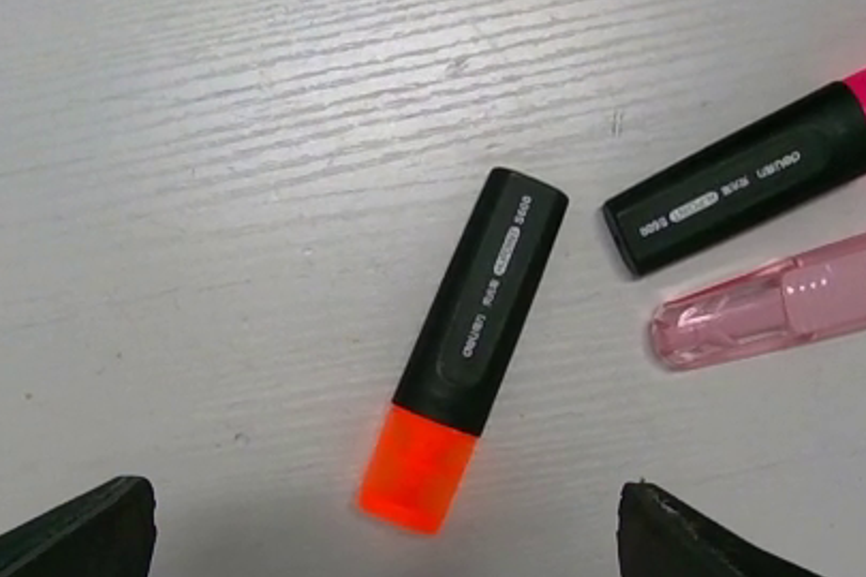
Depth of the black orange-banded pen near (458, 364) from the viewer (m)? Around 0.234 m.
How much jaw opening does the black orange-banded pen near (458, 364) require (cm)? Around 2.6 cm.
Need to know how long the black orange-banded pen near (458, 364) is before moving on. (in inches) Around 4.0 in.
